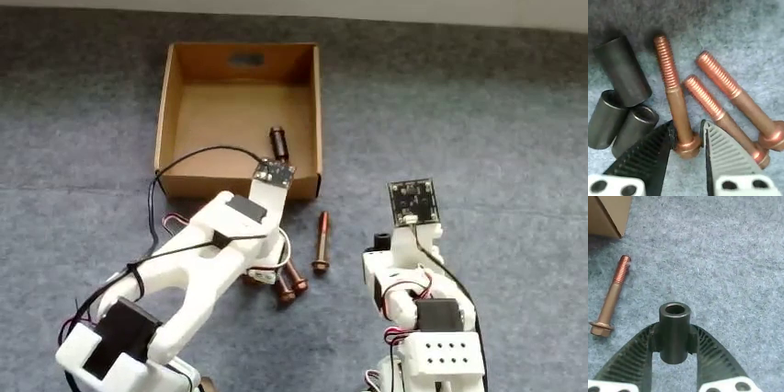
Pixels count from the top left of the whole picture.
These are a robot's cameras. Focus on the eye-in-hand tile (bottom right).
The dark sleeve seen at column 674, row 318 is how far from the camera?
103 millimeters
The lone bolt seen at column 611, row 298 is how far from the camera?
163 millimeters
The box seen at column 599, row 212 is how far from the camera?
142 millimeters
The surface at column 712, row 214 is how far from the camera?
192 millimeters
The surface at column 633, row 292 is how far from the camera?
174 millimeters
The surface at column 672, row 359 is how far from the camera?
115 millimeters
